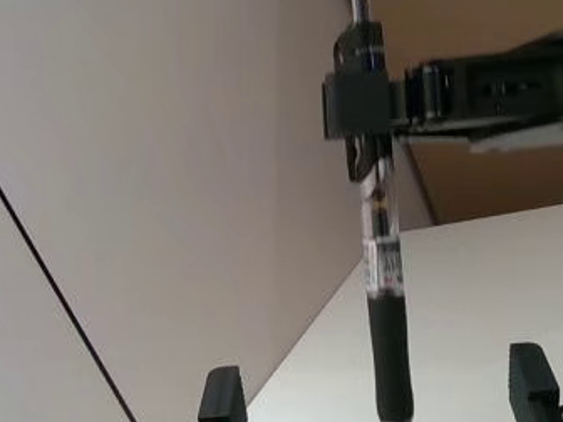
How far does the camera sit from pixel (x=235, y=265), in cm? No need to be exact. Tell me briefly.
=> About 64 centimeters.
Which is closest to the camera between pixel (x=476, y=12) and pixel (x=101, y=144)? Tell me briefly.
=> Going with pixel (x=101, y=144).
Estimate depth: pixel (x=387, y=404). [cm] No need to be exact. Tell me briefly.
=> About 20 centimeters from the camera.
Guess how far pixel (x=319, y=201) is from the lens. [cm] No need to be exact. Tell me briefly.
=> Roughly 76 centimeters.
What's the distance to pixel (x=2, y=106) from the camera position, in cm? No need to be exact. Answer in a sentence.
=> That's 48 centimeters.
